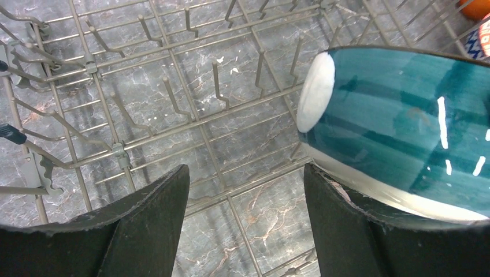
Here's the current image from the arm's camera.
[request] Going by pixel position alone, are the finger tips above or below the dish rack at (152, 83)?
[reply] below
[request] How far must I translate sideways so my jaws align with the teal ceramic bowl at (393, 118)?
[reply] 0.053 m right
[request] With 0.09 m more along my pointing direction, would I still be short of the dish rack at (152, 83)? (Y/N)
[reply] Y
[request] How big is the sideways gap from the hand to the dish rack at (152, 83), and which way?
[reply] 0.122 m left
